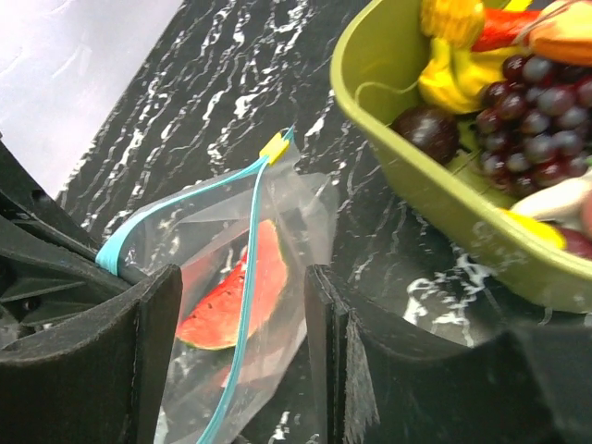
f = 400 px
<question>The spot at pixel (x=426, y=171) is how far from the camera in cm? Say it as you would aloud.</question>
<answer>twenty-five centimetres</answer>
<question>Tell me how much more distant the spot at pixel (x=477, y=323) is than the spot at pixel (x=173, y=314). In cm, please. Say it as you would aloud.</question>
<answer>twenty-three centimetres</answer>
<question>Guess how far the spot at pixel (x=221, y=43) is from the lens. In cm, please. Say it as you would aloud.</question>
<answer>sixty-three centimetres</answer>
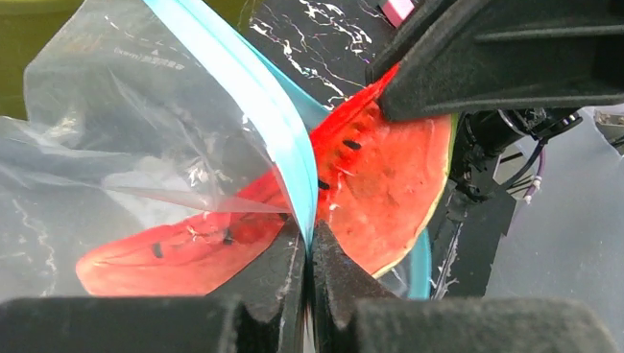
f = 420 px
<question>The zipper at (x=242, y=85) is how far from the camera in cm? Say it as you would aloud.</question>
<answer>twelve centimetres</answer>
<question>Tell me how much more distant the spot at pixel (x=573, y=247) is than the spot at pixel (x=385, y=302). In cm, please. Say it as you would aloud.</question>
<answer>fifty-two centimetres</answer>
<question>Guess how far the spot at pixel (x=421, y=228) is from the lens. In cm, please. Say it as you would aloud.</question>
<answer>sixteen centimetres</answer>
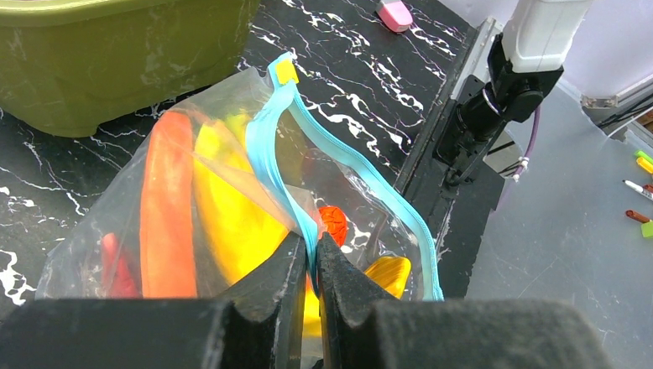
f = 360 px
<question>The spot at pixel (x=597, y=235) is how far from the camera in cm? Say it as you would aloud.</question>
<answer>fifty-seven centimetres</answer>
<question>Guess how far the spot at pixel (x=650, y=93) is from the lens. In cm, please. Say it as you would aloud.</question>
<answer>sixty-five centimetres</answer>
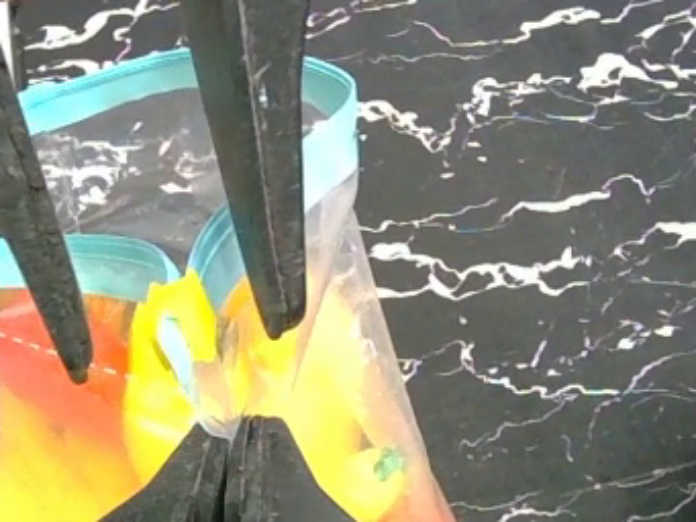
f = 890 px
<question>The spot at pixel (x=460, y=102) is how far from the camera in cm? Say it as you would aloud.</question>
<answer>fifty-five centimetres</answer>
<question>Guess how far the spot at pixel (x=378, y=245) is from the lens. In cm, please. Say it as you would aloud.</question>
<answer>forty-nine centimetres</answer>
